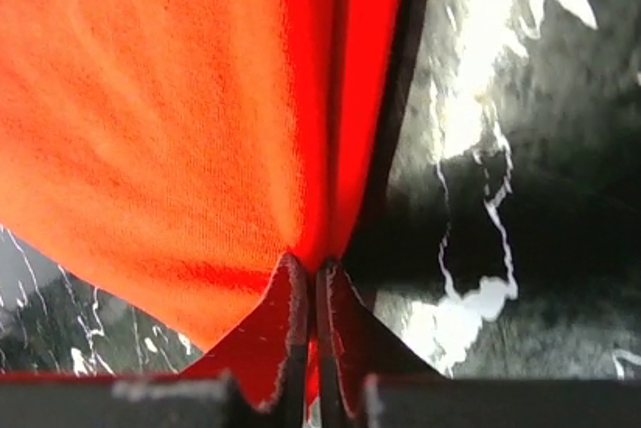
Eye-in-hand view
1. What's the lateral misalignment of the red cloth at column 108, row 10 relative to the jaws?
5.0 cm left
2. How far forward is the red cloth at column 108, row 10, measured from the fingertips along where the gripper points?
approximately 4.7 cm
